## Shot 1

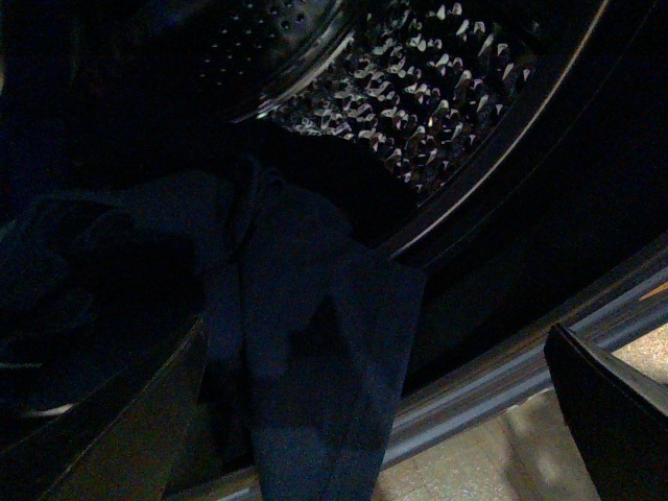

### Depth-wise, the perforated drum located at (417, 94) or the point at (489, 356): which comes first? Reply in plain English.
Closer: the point at (489, 356)

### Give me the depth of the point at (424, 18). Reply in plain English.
I'd estimate 439 mm.

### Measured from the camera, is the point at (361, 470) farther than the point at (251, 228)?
No

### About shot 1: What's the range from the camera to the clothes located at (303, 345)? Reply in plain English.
Approximately 214 mm.

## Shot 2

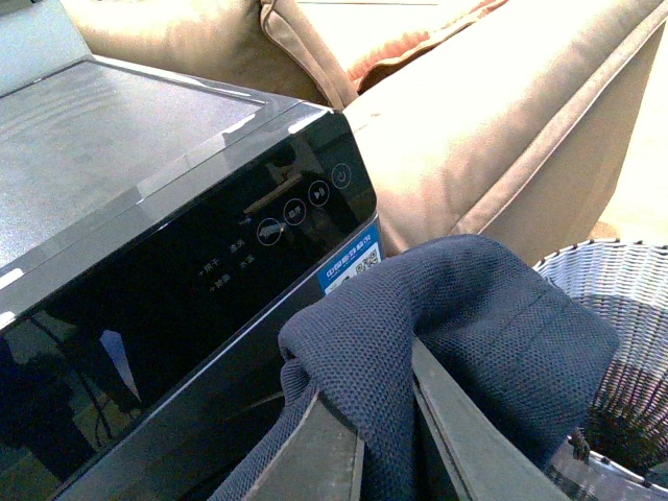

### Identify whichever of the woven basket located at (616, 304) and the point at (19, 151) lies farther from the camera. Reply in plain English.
The woven basket located at (616, 304) is further.

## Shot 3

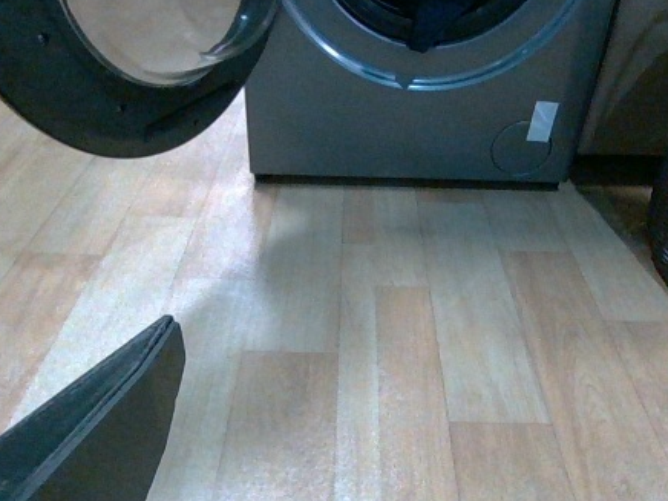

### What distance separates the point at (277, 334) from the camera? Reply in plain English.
The depth is 868 mm.

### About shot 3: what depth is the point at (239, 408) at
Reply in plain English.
764 mm.

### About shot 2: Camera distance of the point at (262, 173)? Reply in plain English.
Close to 266 mm.

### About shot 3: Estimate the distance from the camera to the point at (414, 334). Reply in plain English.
It's about 878 mm away.

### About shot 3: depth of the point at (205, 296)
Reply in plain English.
That's 926 mm.

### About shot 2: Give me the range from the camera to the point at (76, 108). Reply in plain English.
444 mm, roughly.

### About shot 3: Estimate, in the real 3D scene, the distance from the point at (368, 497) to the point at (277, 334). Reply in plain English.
approx 274 mm

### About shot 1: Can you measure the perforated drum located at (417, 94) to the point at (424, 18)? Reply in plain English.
approx 88 mm

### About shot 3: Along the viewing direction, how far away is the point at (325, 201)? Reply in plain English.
The depth is 1133 mm.

